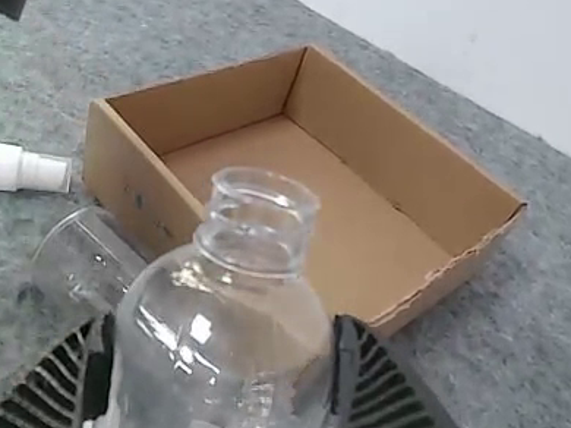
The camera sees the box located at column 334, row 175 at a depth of fifteen inches.
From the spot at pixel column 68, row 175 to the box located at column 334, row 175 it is six inches.
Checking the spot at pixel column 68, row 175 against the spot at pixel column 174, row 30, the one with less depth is the spot at pixel column 68, row 175.
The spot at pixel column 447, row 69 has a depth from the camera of twenty inches.
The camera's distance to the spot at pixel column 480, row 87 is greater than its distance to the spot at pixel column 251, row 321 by fifteen inches.
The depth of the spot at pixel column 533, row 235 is sixteen inches.
